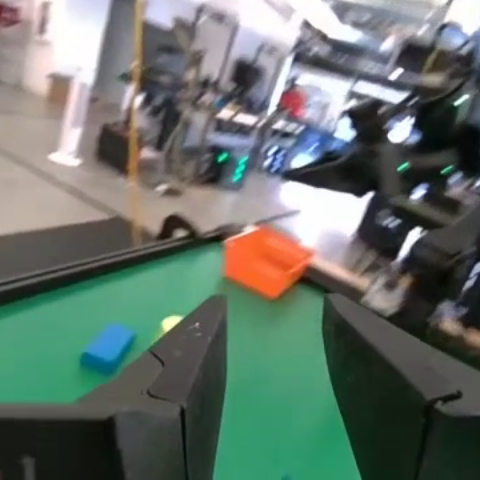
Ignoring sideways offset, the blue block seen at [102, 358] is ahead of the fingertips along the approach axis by 23.5cm.
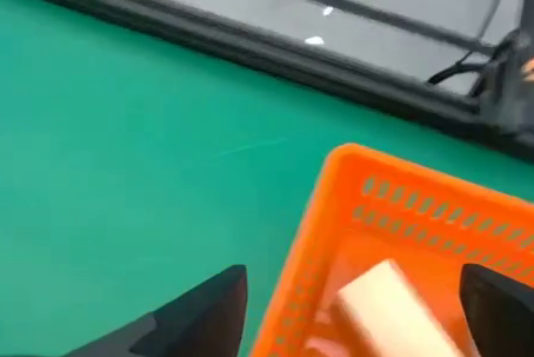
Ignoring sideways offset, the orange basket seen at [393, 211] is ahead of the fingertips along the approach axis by 7.6cm.
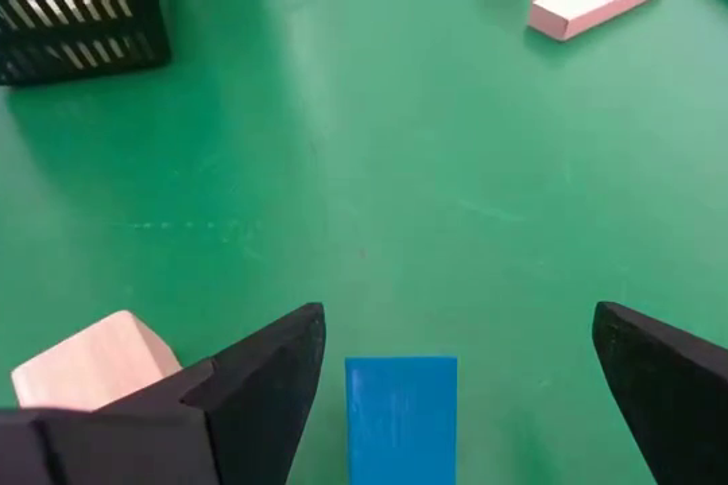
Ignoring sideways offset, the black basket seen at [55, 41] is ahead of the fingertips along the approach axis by 12.6cm.
